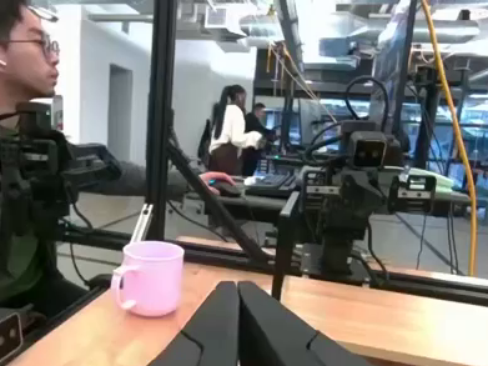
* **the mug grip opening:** 0.094 m
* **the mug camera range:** 0.551 m
